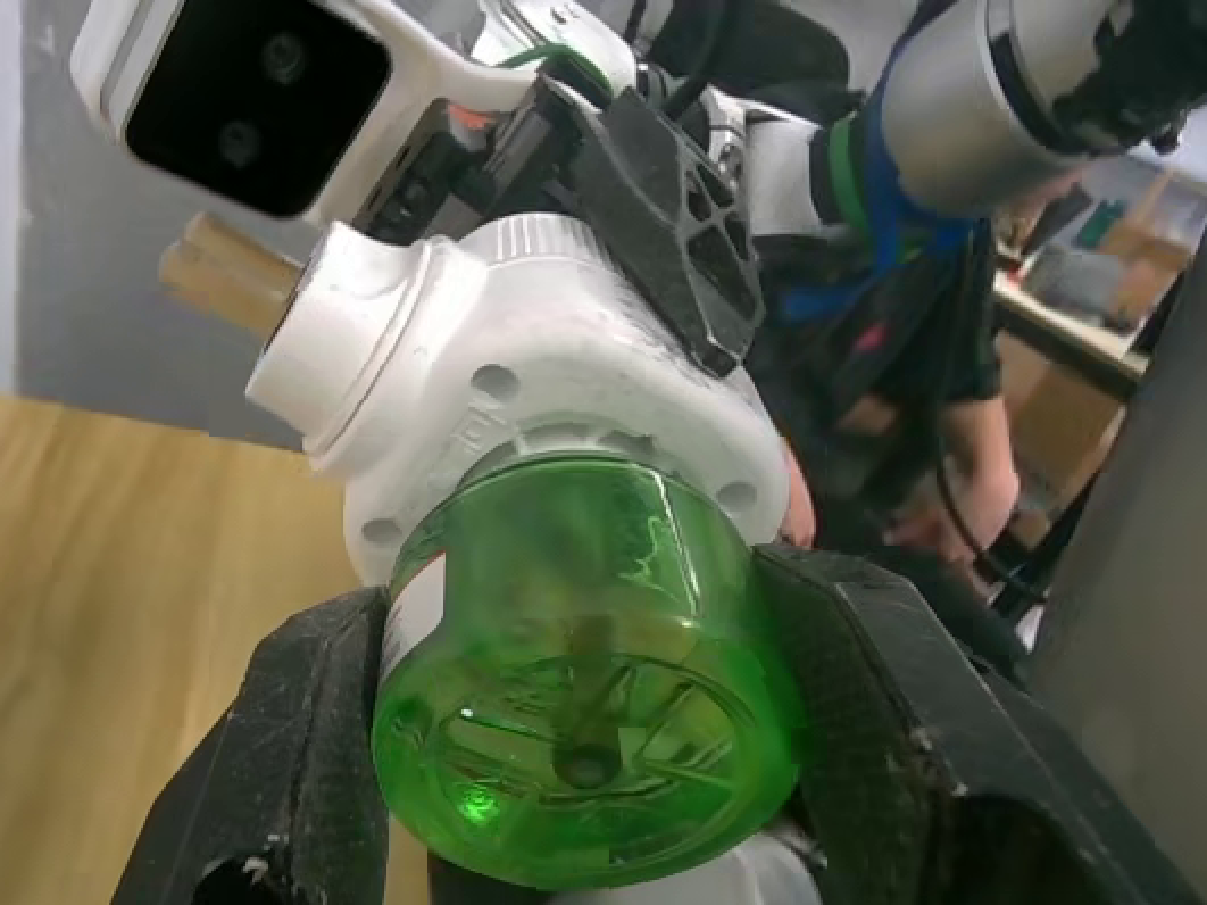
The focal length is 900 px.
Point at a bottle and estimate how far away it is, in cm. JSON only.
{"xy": [571, 683], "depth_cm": 8.3}
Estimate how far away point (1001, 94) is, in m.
0.250
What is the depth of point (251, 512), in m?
0.479
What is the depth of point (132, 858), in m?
0.063
